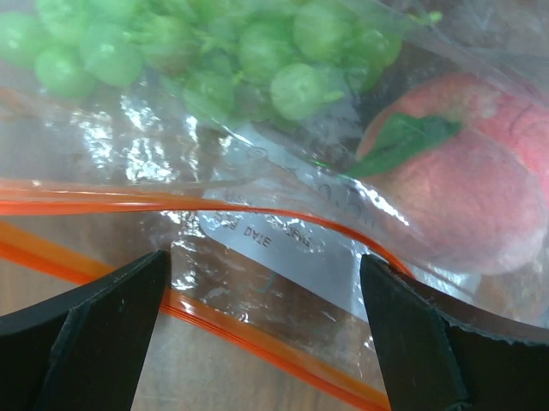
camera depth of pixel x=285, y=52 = 15 centimetres
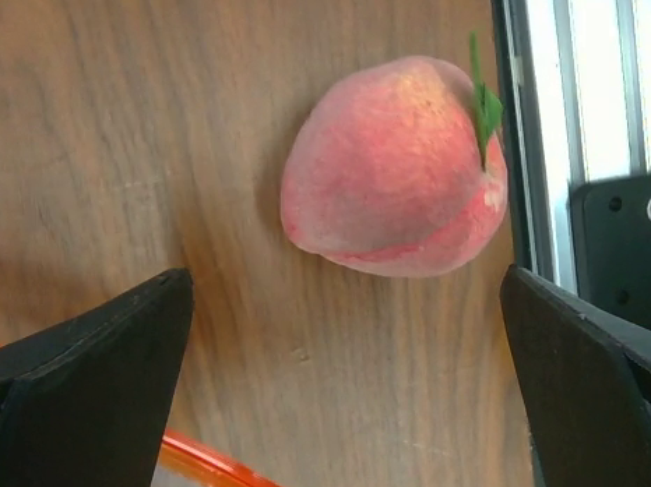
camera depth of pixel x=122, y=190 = 21 centimetres
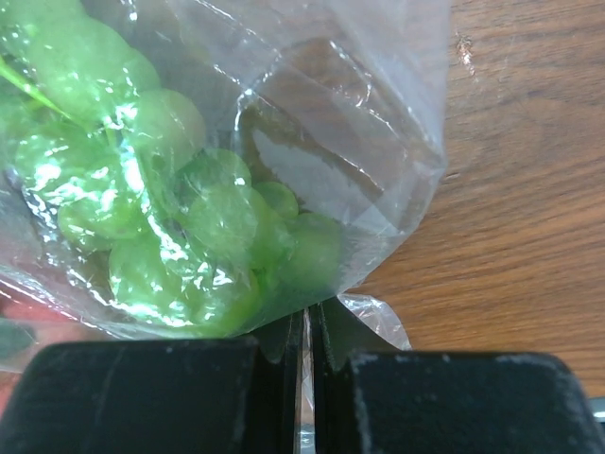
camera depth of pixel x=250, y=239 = 10 centimetres
